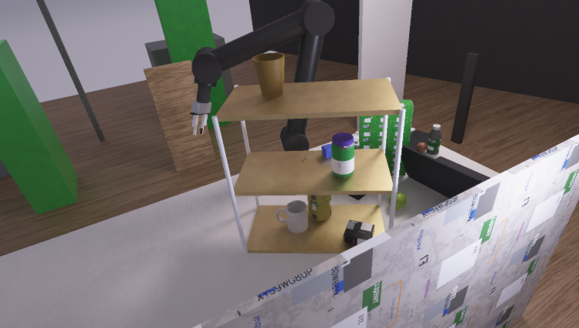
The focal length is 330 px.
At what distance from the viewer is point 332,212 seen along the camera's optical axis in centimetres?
115.1

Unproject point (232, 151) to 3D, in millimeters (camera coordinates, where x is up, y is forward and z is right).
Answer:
(110, 2892, -495)

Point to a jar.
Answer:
[343,155]

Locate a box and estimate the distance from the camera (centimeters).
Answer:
(357, 232), 101.8 centimeters

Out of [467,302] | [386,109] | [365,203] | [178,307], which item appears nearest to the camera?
[386,109]

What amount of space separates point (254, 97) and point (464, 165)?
0.95m

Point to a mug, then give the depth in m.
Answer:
(295, 219), 1.053 m

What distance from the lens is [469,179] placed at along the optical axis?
989mm

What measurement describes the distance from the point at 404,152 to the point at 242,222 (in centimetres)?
63.2

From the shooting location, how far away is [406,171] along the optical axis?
50.82 inches

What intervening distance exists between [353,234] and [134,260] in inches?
27.55

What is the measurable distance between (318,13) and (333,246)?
74.8cm

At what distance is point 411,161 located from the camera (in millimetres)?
1194

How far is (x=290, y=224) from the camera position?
107.6cm

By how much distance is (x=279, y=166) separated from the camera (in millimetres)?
1012

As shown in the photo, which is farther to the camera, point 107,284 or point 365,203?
point 365,203

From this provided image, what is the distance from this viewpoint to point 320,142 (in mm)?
2889

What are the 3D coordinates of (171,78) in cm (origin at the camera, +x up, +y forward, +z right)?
(60.1, 234.7, -82.5)

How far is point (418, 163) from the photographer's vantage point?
116.6cm

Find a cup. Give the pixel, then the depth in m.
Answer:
(270, 73), 0.832 m

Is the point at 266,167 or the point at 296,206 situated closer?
the point at 266,167
